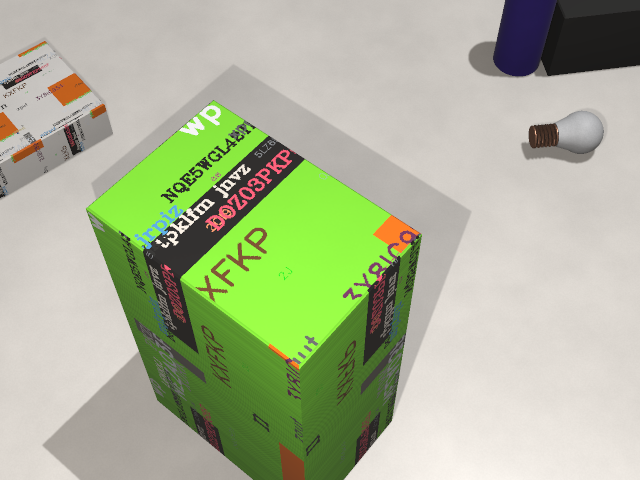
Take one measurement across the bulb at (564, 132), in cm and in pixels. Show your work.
Actual span ≈ 4.2 cm
Edges: (529, 132), (603, 132)
Span in the image = 603 - 529 = 74 px
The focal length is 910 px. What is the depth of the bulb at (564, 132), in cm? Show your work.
Distance = focal length × actual span / span in the image = 910 × 4.2 / 74 = 51.6 cm
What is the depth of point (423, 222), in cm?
51.6
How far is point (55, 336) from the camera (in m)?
0.476
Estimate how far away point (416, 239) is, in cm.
31.0
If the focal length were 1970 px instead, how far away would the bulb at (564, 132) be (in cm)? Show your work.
Distance = focal length × actual span / span in the image = 1970 × 4.2 / 74 = 111.8 cm
